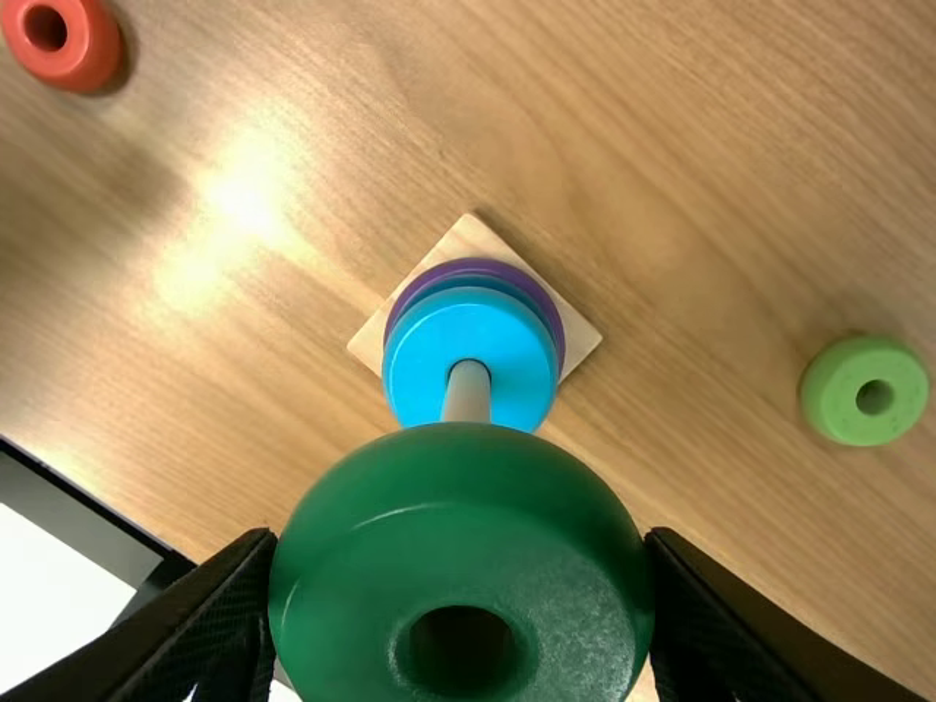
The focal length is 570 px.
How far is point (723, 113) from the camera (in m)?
0.247
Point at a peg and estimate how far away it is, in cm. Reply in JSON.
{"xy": [468, 392], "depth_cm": 17.4}
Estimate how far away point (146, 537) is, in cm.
34.6
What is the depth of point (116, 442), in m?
0.298
